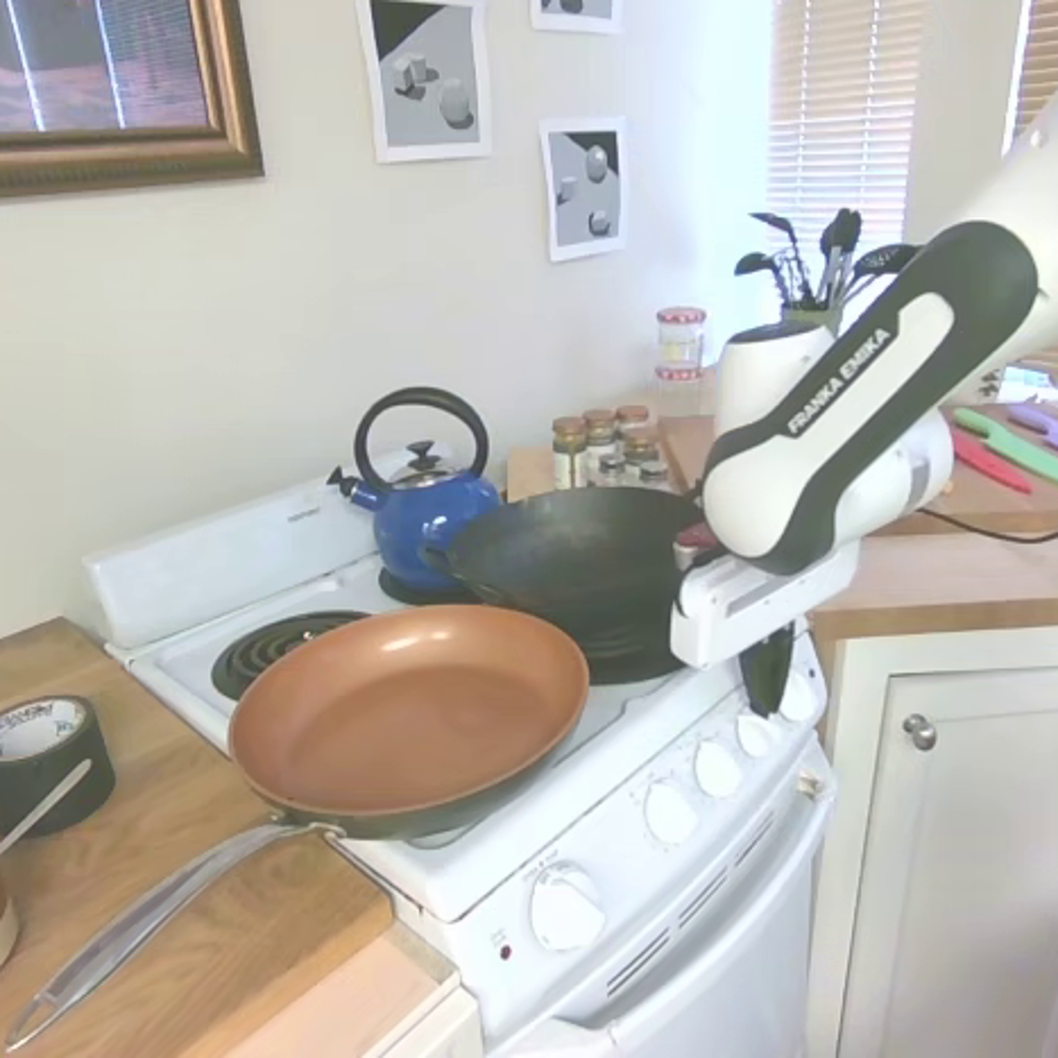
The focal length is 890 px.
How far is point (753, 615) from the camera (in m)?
0.715
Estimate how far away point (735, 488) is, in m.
0.553
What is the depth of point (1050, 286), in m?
0.411
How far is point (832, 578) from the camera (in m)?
0.766
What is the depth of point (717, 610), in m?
0.686
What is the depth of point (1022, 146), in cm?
42.6
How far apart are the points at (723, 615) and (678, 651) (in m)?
0.047
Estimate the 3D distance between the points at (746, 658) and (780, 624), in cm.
4.7
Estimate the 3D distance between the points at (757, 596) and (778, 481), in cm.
20.9
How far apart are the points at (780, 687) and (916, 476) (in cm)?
27.7
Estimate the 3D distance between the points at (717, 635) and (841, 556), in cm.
15.3
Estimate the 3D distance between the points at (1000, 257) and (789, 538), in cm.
19.2
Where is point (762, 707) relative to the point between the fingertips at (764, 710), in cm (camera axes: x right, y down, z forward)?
-0.6, -0.5, -1.2
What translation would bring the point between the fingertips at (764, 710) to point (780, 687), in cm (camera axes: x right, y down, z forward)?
0.9, -2.4, -1.7
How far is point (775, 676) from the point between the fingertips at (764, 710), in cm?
4.3
